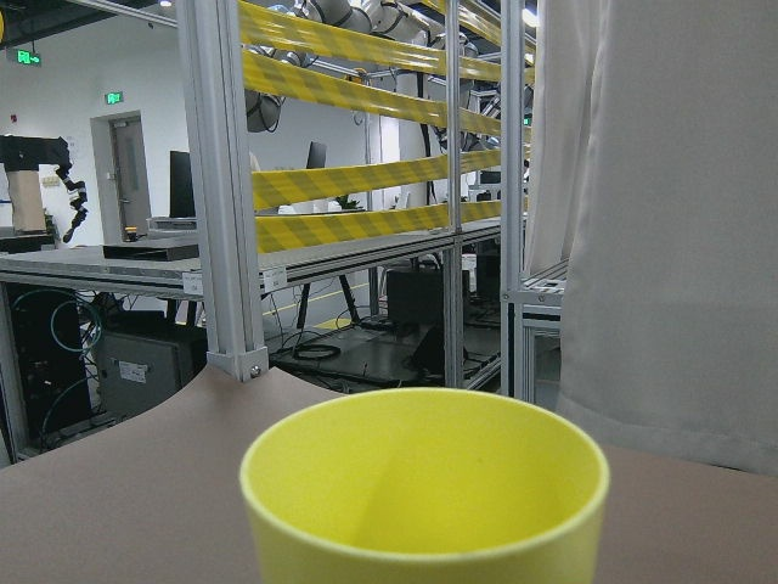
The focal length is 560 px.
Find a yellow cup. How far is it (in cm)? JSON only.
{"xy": [387, 486], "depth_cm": 16.0}
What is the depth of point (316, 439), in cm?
14.9
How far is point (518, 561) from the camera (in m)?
0.099
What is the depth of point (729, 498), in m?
0.264
